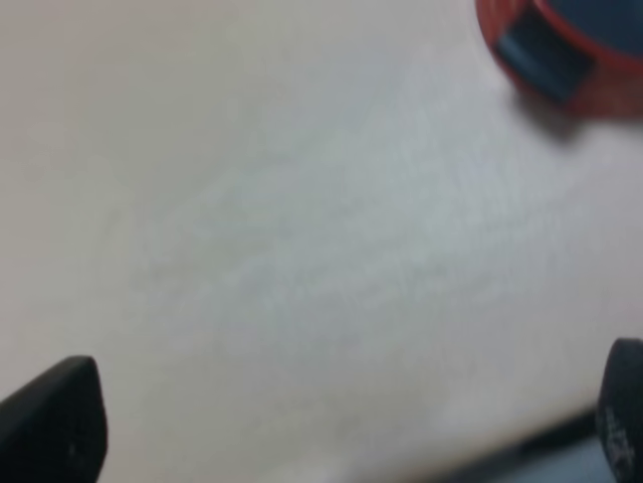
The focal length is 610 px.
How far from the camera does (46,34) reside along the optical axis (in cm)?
34.3

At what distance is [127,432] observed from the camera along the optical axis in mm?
307

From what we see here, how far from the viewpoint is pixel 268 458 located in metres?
0.307

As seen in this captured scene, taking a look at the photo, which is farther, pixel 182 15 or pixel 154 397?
pixel 182 15

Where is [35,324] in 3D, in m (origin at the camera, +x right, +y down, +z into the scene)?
(-0.146, 0.044, 0.316)

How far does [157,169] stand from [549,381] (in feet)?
0.772

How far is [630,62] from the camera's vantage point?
0.954 feet

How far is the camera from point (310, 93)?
1.128 feet

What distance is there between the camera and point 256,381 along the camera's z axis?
1.031 feet

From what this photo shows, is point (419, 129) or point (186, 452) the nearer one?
point (186, 452)

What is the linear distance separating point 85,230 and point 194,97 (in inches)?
3.67

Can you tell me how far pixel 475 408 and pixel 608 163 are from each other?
0.154 m

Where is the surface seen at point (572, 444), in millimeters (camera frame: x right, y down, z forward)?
(128, 104, 313)

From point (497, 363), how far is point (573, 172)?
11.4cm

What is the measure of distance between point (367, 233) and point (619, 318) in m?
0.140

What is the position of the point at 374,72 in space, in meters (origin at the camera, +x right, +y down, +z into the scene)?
(0.030, -0.094, 0.347)

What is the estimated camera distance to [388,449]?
0.310 metres

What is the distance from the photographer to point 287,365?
0.316 meters

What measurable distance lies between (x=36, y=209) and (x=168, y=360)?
0.350 feet

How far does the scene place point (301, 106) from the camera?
1.122 ft
